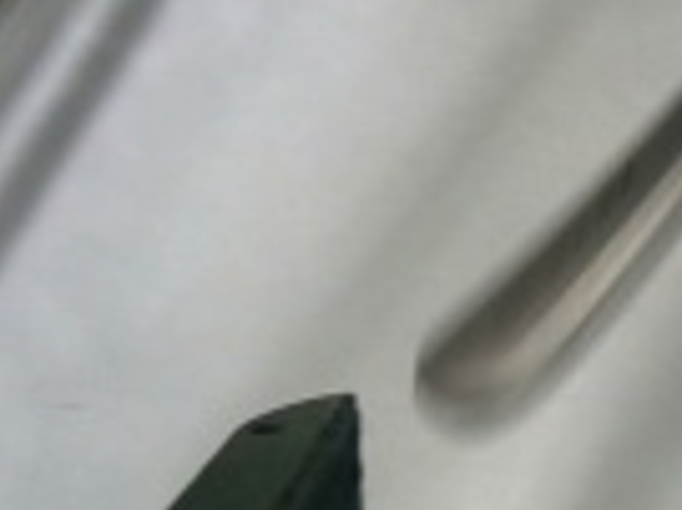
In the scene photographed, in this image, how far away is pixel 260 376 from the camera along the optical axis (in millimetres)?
206

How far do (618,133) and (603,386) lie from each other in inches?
2.02

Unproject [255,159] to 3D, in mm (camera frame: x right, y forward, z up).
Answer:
(-15, 220, 18)

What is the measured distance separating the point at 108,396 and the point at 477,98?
0.292 feet

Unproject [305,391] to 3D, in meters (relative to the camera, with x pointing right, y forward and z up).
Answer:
(-0.006, 0.204, -0.025)

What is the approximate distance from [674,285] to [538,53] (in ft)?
0.179

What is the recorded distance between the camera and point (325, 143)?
22.0 centimetres

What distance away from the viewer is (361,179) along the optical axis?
21.7 centimetres

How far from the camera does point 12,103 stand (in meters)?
0.227

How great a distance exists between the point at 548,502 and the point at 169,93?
0.347 ft

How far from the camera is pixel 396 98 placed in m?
0.221

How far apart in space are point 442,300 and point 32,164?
7.9 centimetres

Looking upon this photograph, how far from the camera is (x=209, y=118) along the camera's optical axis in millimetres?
223

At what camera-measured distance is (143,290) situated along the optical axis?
21.3 centimetres

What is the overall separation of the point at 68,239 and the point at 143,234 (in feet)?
0.044

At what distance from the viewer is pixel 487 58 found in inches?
8.77

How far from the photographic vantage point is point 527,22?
22.4 cm

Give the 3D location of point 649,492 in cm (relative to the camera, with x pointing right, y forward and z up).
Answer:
(5.6, 19.2, -4.3)
